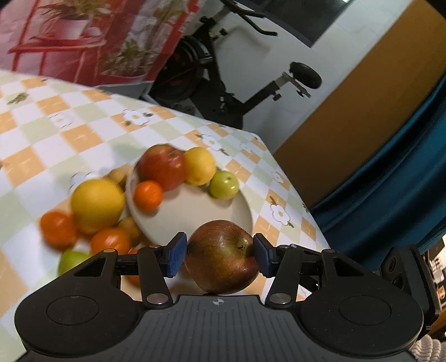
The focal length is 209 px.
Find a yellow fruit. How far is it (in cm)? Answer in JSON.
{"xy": [199, 165], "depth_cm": 30.0}
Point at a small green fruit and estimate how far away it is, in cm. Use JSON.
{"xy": [224, 184], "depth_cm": 32.2}
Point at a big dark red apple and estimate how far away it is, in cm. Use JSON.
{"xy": [221, 256], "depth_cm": 13.4}
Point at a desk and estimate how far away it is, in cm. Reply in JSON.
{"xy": [84, 134], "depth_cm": 26.9}
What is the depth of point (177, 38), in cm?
97.7
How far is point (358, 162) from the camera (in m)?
0.743
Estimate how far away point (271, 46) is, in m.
1.138
